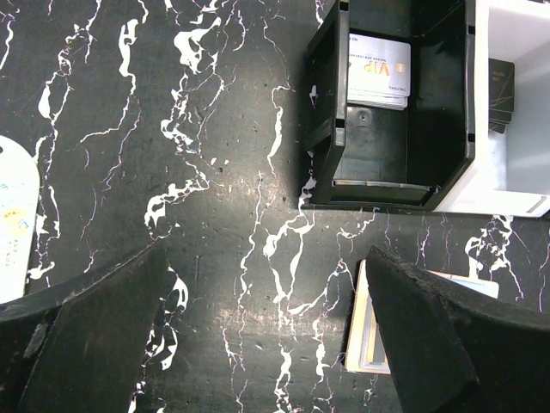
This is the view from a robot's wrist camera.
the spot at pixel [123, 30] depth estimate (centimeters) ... 29
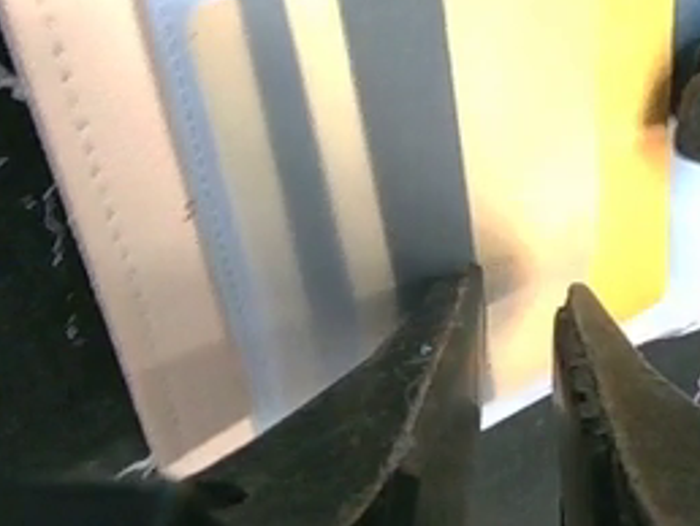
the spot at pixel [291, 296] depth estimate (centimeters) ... 14
